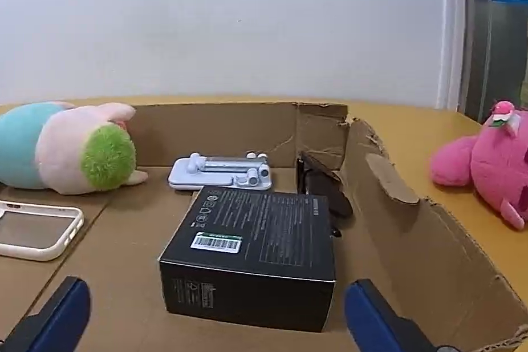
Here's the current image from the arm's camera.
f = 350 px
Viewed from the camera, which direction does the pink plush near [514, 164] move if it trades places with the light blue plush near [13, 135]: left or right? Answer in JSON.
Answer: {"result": "left"}
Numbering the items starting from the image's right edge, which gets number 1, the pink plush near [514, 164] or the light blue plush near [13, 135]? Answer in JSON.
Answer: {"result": "the pink plush"}
